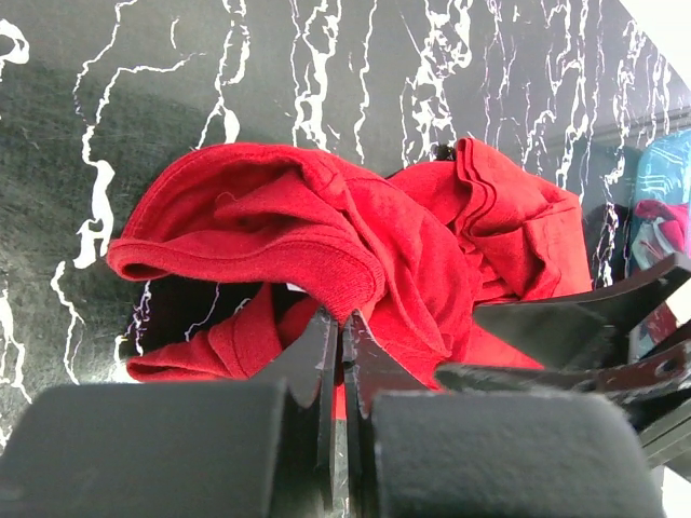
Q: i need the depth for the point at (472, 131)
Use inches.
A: 14.3 in
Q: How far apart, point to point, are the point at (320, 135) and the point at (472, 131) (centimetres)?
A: 15.8 cm
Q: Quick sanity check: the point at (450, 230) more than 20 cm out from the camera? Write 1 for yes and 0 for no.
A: 1
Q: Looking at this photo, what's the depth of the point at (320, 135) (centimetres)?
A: 27.2 cm
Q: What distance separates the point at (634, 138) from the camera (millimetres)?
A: 562 mm
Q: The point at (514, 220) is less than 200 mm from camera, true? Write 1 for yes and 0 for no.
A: 0
